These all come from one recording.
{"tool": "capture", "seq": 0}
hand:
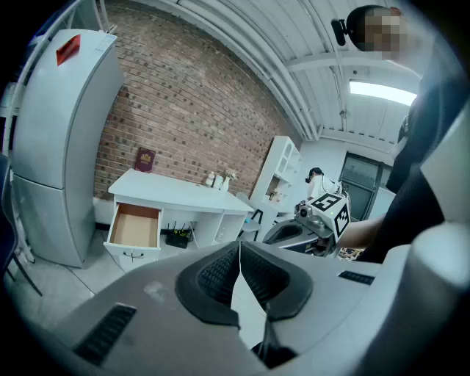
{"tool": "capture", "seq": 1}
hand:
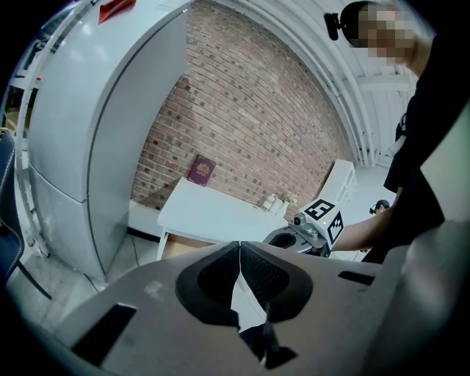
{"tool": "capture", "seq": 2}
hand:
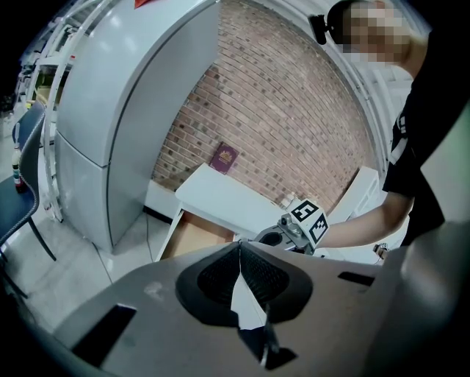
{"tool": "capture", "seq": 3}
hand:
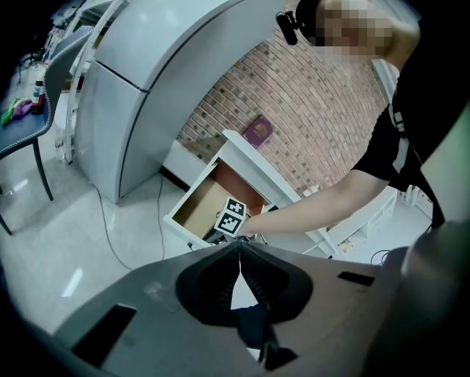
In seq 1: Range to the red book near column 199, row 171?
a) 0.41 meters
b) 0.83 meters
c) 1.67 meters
b

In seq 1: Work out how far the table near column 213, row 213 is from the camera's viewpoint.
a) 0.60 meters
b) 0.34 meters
a

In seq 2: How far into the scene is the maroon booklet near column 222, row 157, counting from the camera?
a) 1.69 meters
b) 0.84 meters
b

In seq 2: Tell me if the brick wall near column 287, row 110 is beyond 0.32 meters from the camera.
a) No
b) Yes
b

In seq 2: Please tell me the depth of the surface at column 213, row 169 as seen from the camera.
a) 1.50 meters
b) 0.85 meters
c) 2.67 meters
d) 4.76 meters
b

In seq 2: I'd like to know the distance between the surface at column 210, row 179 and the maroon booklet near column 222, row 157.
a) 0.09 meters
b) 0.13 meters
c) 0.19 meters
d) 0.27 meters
d

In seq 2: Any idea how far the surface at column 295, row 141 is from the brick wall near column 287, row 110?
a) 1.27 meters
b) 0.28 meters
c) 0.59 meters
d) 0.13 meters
b

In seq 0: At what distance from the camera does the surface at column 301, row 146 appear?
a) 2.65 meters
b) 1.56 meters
a

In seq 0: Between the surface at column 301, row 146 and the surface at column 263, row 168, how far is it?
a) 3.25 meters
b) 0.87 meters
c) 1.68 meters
c

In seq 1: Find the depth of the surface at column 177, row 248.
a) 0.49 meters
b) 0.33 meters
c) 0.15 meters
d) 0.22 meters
a

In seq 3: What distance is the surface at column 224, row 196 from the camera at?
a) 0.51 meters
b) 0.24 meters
a

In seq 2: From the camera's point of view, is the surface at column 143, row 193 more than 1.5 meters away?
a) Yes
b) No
b

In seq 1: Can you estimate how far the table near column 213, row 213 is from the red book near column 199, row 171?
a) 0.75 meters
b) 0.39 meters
b

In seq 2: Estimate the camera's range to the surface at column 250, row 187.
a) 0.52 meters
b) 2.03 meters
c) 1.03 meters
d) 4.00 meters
c

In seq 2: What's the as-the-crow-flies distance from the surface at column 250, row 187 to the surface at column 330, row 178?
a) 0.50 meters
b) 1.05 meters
b

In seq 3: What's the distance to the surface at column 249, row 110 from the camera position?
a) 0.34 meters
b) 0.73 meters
b

